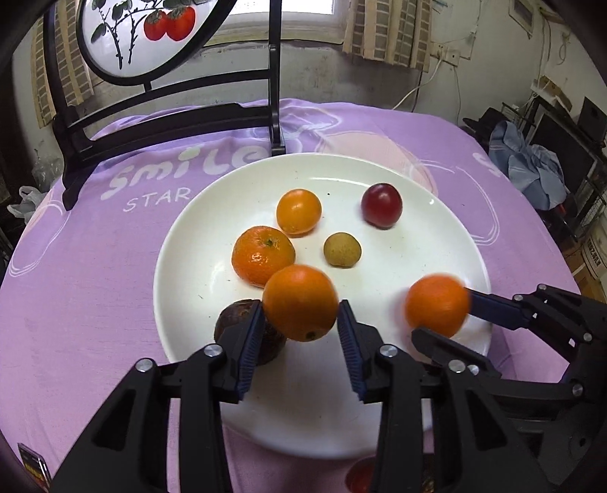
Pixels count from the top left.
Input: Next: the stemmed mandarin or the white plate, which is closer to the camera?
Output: The white plate
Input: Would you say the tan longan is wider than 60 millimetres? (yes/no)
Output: No
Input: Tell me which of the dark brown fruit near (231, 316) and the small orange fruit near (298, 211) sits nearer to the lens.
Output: The dark brown fruit
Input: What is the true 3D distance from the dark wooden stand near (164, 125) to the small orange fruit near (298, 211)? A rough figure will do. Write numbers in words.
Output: Two hundred fifty-three millimetres
